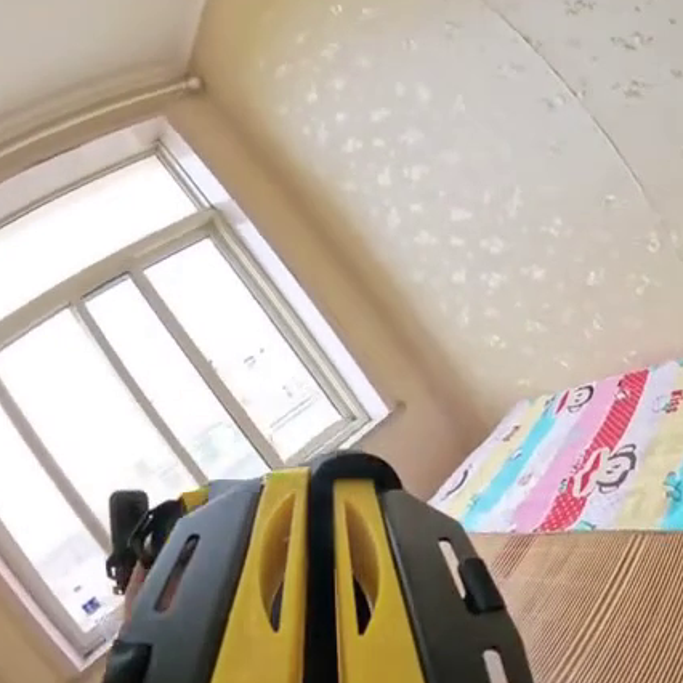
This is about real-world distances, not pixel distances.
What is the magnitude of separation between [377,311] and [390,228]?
1.360ft

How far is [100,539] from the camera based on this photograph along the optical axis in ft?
4.80

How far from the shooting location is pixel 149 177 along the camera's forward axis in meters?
2.30

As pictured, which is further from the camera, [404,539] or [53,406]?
[53,406]

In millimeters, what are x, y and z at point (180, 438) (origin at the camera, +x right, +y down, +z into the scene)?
(-671, 378, 1766)

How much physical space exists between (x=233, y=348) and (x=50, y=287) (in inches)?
35.64

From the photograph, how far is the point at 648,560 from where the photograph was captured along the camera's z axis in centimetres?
62.5

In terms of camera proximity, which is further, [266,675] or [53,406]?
[53,406]

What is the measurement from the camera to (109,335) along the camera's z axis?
185.5 cm

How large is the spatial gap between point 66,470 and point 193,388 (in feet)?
2.09

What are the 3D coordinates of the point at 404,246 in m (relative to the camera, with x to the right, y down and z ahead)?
(0.261, -0.404, 1.908)

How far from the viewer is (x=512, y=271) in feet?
5.21

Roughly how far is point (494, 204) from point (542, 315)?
1.369ft

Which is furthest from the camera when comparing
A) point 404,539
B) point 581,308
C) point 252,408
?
point 252,408

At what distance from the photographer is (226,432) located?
1850mm

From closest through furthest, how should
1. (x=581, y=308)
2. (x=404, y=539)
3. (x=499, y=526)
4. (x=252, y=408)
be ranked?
(x=404, y=539), (x=499, y=526), (x=581, y=308), (x=252, y=408)

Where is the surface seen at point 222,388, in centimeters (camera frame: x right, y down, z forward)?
(-51.6, 19.0, 190.8)

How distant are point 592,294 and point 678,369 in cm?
37.0

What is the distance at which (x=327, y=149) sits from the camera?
1.95 m

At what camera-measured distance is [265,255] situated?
84.80 inches

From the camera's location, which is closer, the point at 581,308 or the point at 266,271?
the point at 581,308

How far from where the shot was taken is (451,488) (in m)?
1.49

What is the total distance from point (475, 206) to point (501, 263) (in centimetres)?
22.3
